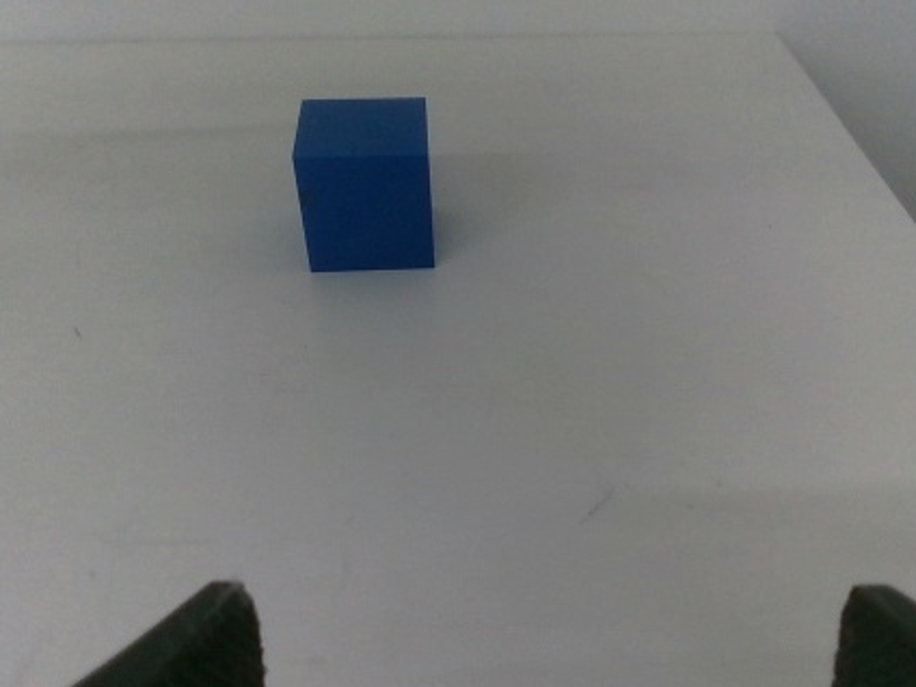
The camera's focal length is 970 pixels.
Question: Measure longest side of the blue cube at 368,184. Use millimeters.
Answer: 70

